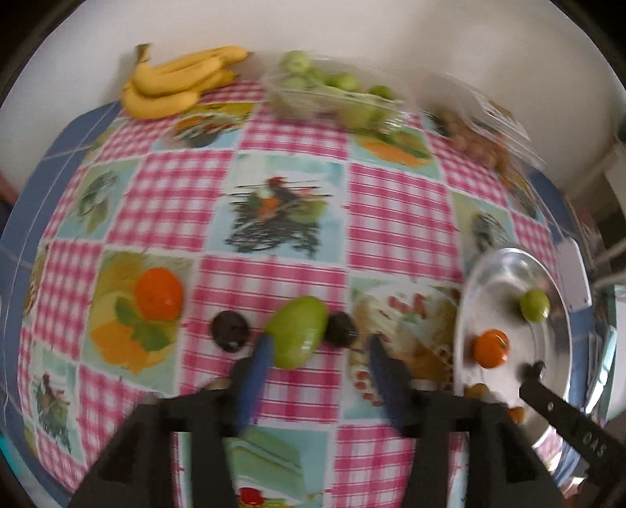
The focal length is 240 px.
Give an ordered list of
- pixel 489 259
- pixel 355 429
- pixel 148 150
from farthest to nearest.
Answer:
pixel 148 150
pixel 489 259
pixel 355 429

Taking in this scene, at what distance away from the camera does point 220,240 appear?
7.69 inches

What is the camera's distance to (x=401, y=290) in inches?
7.87

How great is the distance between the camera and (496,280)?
0.701 feet

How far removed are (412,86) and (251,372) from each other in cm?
45.0

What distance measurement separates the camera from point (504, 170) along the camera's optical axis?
0.926 feet

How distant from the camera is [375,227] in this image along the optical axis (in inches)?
8.57

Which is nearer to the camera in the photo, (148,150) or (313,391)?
(313,391)

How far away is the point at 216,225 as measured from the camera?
0.654 ft

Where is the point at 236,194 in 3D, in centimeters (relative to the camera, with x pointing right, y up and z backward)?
(-7.7, 7.8, -21.2)

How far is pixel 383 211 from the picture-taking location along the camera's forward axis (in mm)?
225

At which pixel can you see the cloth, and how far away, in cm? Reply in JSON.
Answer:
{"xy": [168, 195], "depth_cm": 20.3}

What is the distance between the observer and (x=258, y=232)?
0.20 metres

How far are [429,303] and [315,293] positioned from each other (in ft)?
0.34

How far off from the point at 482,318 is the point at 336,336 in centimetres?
15.9

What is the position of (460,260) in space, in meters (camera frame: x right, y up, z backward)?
(0.149, 0.015, -0.220)

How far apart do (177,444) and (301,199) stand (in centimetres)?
24.3

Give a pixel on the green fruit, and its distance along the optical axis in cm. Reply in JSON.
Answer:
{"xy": [299, 332], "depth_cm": 14.8}

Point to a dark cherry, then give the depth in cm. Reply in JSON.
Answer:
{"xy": [230, 330], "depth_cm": 15.3}

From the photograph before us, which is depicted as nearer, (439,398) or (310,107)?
(439,398)
